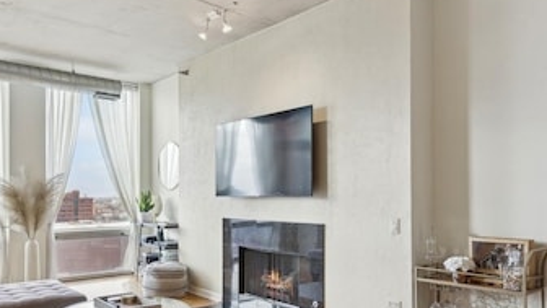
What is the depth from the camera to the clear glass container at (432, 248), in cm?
350.2
